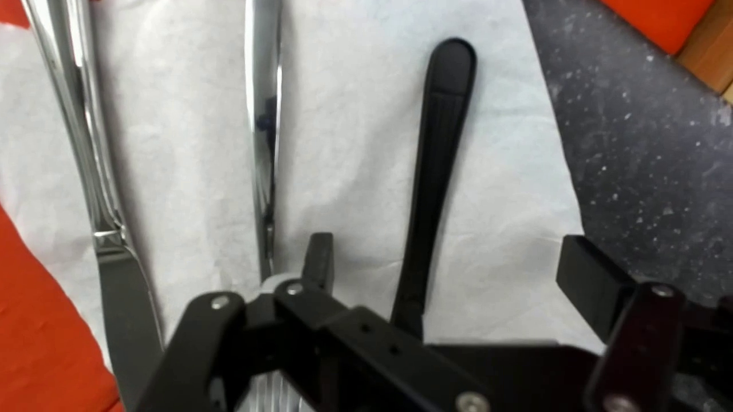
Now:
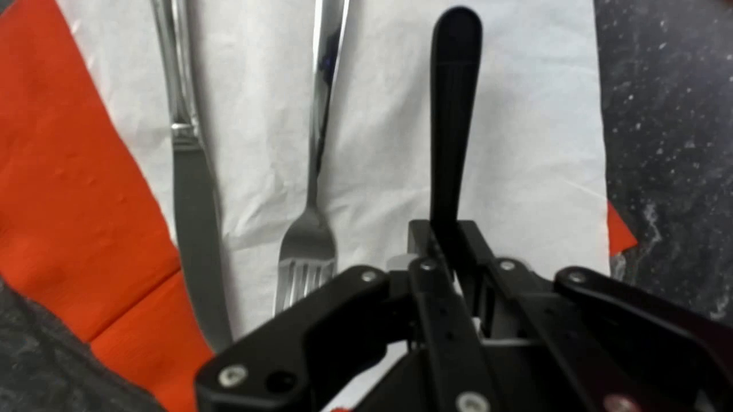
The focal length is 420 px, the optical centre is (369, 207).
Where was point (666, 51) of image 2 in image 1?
[631, 121]
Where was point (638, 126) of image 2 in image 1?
[615, 196]
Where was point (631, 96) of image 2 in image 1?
[604, 167]
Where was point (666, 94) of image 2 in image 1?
[638, 164]
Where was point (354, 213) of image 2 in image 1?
hidden
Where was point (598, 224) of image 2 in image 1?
hidden
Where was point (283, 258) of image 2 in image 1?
hidden
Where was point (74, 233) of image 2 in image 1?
out of view
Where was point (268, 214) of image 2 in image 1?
hidden
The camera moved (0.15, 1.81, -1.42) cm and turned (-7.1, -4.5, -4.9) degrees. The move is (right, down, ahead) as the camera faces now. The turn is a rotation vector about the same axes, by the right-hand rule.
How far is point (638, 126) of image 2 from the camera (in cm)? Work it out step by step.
In image 1: (615, 196)
Lens distortion: small
Without the rotation = (615, 196) rotated by (7.1, 4.5, 4.9) degrees = (666, 166)
Shift in y = 166 - 126 = 40 px
Pixels from centre = 166 - 207 = -41 px
Depth = (focal length * move down - pixels from centre * move ahead) / shift = (420 * 1.81 - (-41) * (-1.42)) / 40 = (760.2 - 58.22) / 40 = 701.98 / 40 = 17.5 cm
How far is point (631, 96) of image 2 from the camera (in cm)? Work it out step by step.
In image 1: (604, 167)
Lens distortion: small
Without the rotation = (604, 167) rotated by (7.1, 4.5, 4.9) degrees = (659, 134)
Shift in y = 134 - 96 = 38 px
Pixels from centre = 134 - 207 = -73 px
Depth = (focal length * move down - pixels from centre * move ahead) / shift = (420 * 1.81 - (-73) * (-1.42)) / 38 = (760.2 - 103.66) / 38 = 656.54 / 38 = 17.3 cm
